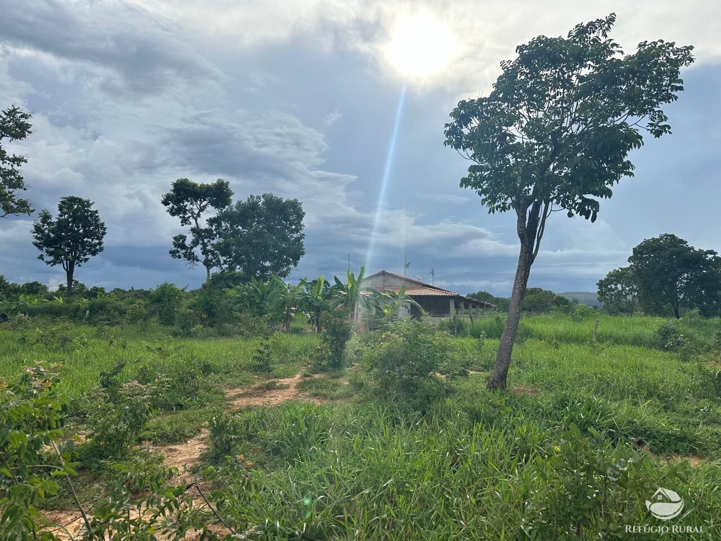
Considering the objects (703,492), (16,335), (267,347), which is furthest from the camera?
(16,335)

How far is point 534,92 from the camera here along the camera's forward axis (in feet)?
23.8

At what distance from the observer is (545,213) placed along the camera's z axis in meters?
7.10

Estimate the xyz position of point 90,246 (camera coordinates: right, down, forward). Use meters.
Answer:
(-21.99, -1.95, 33.09)

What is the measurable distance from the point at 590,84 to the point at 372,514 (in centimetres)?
711

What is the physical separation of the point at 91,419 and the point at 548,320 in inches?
746

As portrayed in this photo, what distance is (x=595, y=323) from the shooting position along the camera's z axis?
16.2 meters

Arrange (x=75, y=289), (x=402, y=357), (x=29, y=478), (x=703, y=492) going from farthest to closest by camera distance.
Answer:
(x=75, y=289) → (x=402, y=357) → (x=703, y=492) → (x=29, y=478)

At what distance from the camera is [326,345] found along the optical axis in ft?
36.1

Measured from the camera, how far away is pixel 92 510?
11.4ft

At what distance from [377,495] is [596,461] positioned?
5.84ft

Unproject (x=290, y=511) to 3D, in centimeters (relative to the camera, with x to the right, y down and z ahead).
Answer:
(-57, 196, 330)

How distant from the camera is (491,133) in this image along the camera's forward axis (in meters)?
7.17

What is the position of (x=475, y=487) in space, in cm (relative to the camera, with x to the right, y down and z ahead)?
(102, 193, 361)

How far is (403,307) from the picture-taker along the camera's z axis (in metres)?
26.1

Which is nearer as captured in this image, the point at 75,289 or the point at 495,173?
the point at 495,173

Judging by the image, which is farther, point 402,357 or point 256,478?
point 402,357

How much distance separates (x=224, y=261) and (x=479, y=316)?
21360mm

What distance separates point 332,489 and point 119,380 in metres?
5.76

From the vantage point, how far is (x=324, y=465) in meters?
3.96

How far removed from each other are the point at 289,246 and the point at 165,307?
46.0 ft

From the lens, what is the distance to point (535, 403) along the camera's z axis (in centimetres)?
586

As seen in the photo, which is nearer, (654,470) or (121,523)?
(121,523)
